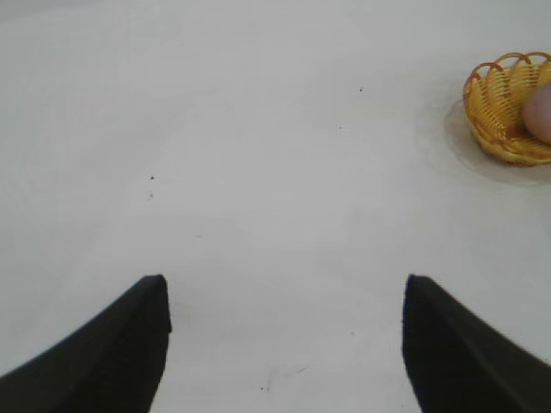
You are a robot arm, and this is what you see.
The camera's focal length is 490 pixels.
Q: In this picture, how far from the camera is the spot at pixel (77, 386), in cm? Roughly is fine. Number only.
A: 7
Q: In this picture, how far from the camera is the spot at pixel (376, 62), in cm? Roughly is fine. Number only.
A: 52
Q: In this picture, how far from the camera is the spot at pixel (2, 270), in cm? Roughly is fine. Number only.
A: 38
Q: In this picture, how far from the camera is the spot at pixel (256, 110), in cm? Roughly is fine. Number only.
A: 48
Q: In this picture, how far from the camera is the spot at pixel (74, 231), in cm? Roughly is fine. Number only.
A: 40
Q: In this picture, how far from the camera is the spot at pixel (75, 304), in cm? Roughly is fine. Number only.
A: 37
